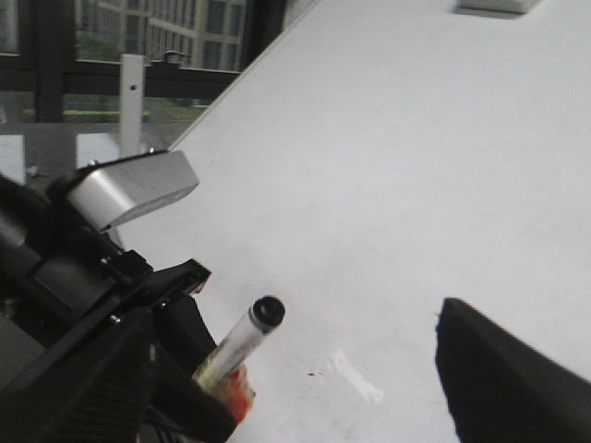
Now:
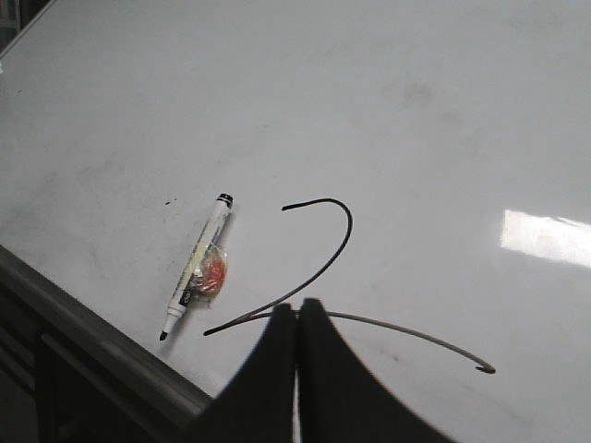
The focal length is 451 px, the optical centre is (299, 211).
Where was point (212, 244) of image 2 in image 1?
out of view
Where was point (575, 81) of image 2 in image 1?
out of view
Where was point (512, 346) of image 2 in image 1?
out of view
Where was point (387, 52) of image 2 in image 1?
out of view
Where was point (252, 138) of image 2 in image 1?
hidden
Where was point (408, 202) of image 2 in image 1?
out of view
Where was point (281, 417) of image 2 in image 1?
on the gripper
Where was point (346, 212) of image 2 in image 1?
out of view
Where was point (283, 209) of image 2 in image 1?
out of view
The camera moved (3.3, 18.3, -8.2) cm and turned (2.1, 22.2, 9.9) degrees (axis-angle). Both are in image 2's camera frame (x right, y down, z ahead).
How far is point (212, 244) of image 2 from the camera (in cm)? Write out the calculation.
Match in image 1: out of view, so can't triangulate
Depth ~ 40.1 cm
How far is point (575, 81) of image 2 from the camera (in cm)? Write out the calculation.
Match in image 1: out of view, so can't triangulate
Depth ~ 36.0 cm
